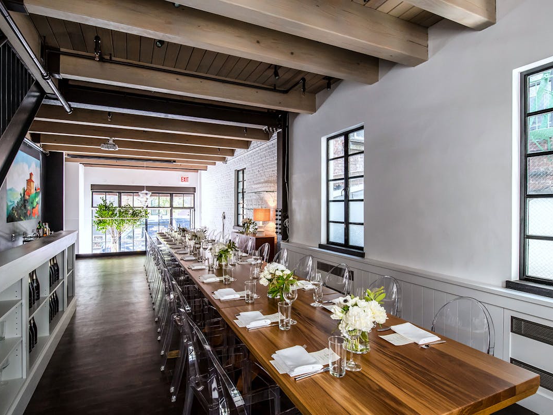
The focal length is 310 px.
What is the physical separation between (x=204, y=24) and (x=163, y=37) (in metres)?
0.38

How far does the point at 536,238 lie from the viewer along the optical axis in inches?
95.4

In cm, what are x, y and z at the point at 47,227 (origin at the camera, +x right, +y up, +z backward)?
(-436, -38, -578)

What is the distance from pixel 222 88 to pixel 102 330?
3.43 m

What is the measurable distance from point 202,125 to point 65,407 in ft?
15.0

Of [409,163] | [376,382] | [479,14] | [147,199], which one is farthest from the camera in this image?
[147,199]

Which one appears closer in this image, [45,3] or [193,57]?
[45,3]

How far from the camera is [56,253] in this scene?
3600 mm

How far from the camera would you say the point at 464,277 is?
279 centimetres

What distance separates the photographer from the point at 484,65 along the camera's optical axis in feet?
8.72

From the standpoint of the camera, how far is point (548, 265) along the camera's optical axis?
7.75 feet

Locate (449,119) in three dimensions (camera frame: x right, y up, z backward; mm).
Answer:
(1558, 798, -2907)

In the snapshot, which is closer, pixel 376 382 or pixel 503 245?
pixel 376 382

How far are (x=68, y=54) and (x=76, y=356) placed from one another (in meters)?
3.19

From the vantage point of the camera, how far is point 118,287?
6084 mm

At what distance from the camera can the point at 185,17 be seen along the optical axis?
8.61 ft

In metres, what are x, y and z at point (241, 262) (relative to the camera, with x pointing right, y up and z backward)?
(-0.47, -0.74, -4.18)

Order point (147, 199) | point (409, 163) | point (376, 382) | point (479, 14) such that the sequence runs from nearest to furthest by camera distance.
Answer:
1. point (376, 382)
2. point (479, 14)
3. point (409, 163)
4. point (147, 199)

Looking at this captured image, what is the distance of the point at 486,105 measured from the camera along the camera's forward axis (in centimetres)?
262

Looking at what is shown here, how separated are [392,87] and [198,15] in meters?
2.16

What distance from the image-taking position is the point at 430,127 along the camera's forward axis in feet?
10.1

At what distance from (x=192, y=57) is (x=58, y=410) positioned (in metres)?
3.55

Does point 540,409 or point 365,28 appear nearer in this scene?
point 540,409
